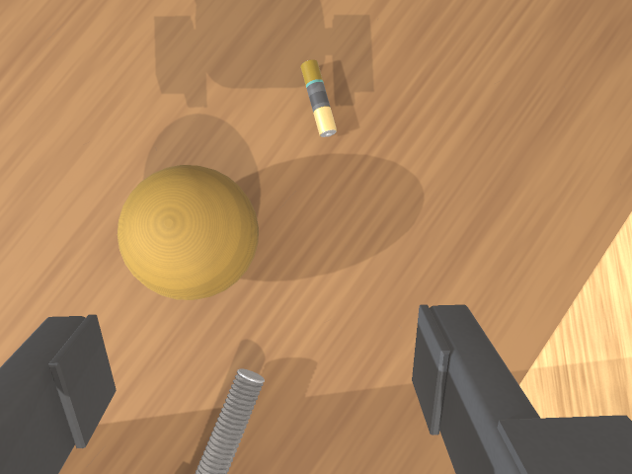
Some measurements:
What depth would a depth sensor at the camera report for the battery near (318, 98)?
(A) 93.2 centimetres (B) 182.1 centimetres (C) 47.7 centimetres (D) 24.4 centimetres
(D)
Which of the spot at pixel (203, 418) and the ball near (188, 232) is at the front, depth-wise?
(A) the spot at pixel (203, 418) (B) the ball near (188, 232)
(B)
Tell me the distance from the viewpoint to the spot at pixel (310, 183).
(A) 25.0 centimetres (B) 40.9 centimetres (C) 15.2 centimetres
(A)
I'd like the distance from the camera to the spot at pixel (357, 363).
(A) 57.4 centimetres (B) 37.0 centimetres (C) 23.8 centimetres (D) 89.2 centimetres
(C)
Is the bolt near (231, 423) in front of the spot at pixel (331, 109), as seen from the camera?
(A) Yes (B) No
(A)
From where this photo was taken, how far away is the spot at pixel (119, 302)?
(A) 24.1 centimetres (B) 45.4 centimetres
(A)
